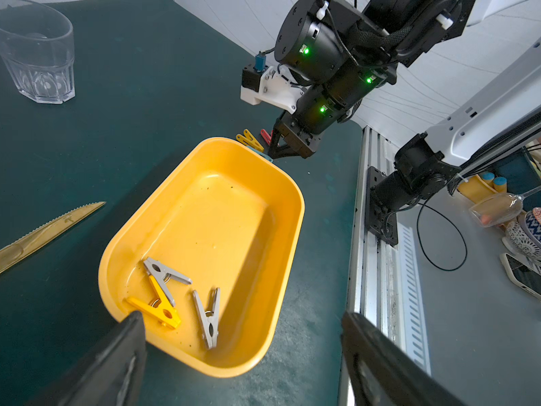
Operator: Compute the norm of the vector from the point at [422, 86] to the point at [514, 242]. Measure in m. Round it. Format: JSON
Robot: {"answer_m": 0.46}
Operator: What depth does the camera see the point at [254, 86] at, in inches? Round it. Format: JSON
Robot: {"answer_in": 13}
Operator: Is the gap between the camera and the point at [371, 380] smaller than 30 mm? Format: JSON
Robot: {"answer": false}
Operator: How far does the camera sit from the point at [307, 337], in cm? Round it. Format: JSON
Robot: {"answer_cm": 29}
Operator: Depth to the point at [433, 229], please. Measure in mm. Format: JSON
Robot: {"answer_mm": 568}
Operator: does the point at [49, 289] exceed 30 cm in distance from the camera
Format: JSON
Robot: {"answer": false}
